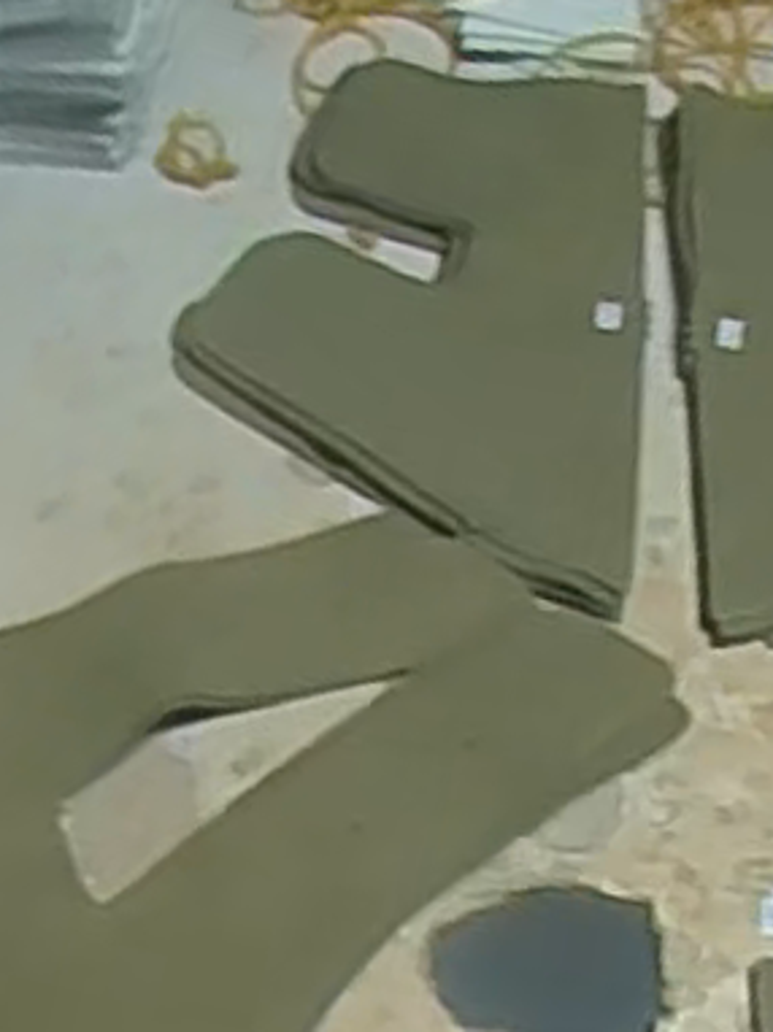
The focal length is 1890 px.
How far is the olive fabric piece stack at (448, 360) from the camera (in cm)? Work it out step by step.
Edges: (574, 79), (577, 609)
True size ~ 12.2 cm
Size in the image = sqrt((577 - 574)**2 + (609 - 79)**2) = 530 px
Depth = focal length * true size / size in the image = 1890 * 12.2 / 530 = 43.5 cm
